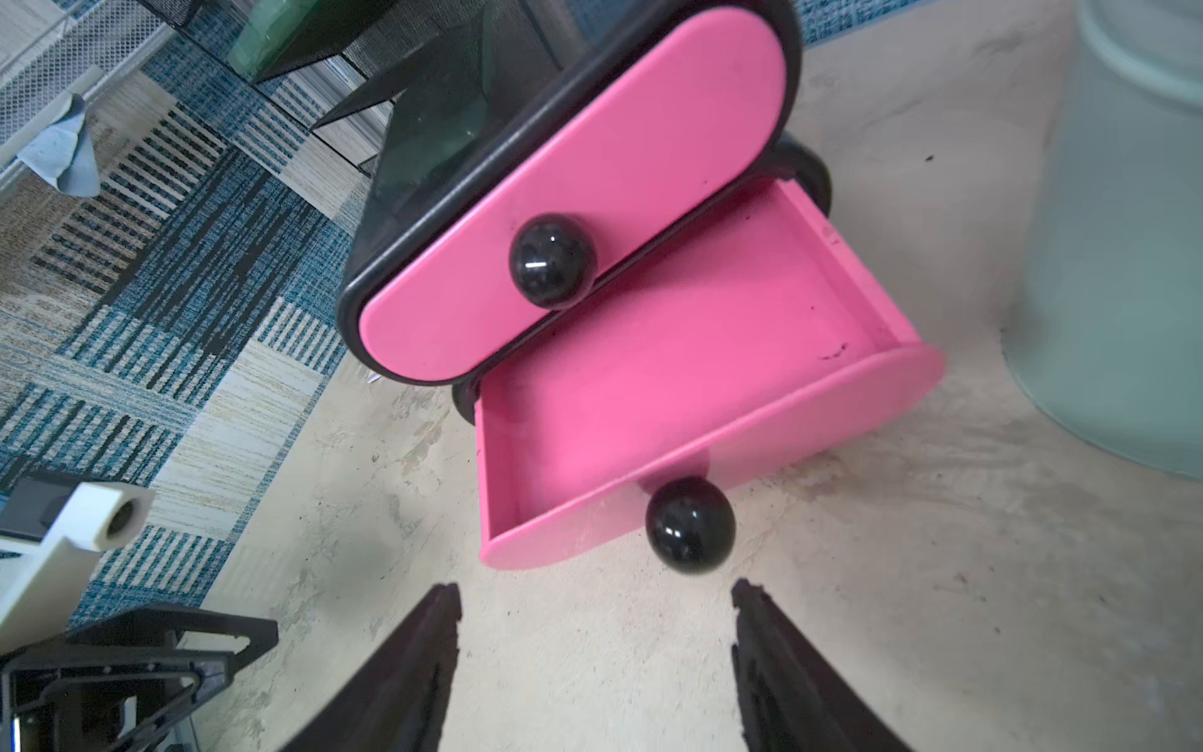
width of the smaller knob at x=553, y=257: 30 mm
